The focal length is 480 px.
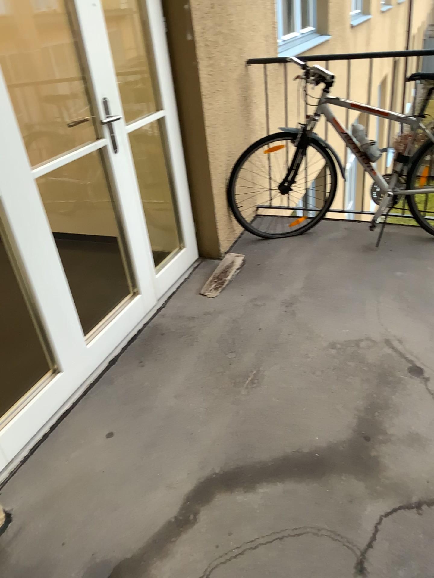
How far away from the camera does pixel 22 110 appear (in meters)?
3.23

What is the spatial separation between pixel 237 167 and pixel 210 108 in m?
0.39

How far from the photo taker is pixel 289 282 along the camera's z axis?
8.74 ft

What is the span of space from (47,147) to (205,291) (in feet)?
5.23

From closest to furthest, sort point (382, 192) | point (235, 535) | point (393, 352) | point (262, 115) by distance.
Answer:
1. point (235, 535)
2. point (393, 352)
3. point (382, 192)
4. point (262, 115)

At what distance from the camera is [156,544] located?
143 cm

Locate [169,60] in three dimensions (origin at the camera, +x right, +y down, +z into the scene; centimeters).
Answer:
(-24, -116, 251)

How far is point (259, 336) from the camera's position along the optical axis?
2.27 meters

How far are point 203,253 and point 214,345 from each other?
0.85 m

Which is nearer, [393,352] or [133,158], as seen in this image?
[393,352]

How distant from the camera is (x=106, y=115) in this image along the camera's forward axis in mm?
2037

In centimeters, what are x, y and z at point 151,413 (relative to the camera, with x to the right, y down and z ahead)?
(-26, 52, 191)

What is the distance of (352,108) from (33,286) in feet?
6.56

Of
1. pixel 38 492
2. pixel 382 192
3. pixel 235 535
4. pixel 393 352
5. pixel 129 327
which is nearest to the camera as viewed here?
pixel 235 535

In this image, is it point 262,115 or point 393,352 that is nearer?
point 393,352

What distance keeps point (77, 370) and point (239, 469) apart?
806 mm

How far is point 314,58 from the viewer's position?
10.5 ft

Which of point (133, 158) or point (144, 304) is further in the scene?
point (133, 158)

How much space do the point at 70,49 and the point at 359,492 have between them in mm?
2761

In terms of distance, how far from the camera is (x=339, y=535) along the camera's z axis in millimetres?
1396

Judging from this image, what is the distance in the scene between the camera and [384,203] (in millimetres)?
2869

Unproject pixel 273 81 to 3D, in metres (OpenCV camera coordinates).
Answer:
(0.37, -1.31, 3.12)

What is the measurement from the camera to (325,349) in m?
2.13
